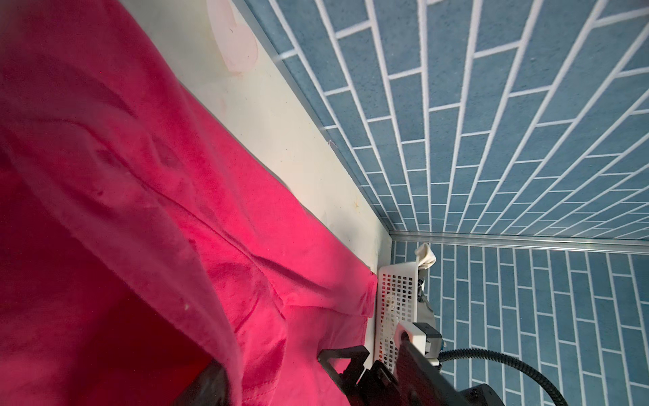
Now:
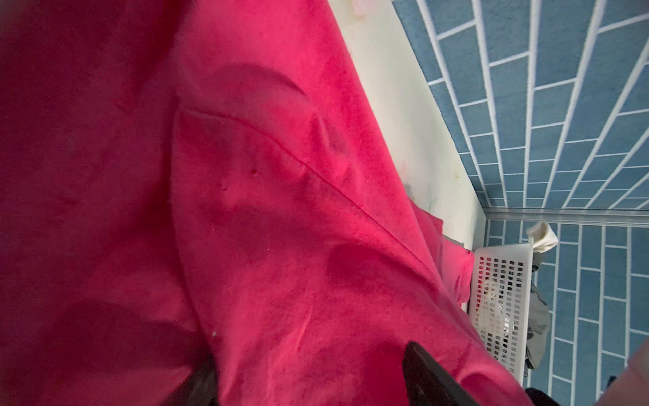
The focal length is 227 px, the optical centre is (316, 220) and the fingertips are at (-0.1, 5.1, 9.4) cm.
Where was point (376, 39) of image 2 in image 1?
[256, 91]
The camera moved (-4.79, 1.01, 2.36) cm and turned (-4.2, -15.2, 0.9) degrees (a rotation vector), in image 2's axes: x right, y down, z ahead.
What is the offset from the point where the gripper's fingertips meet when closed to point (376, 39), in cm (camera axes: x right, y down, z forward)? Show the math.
Match in image 1: (256, 91)
Lens distortion: small
Without the rotation = (256, 91) rotated by (4.2, 15.2, -0.9) degrees = (314, 74)
Shift in x = 314 - 376 = -62 px
Pixels from centre = 314 - 316 = -2 px
Depth = (focal length × move right - pixels from centre × move ahead) / shift = (227 × (-4.79) - (-2) × 2.36) / (-62) = (-1087.33 - (-4.72)) / (-62) = -1082.61 / (-62) = 17.5 cm
Right of the camera ≈ 4.6 cm
Down from the camera ≈ -13.0 cm
From the fingertips = (right, down, depth) - fingertips = (4.6, -13.0, 17.5) - (-0.1, 5.1, 9.4) = (4.7, -18.1, 8.1) cm
Is that point where the fingertips would close? no
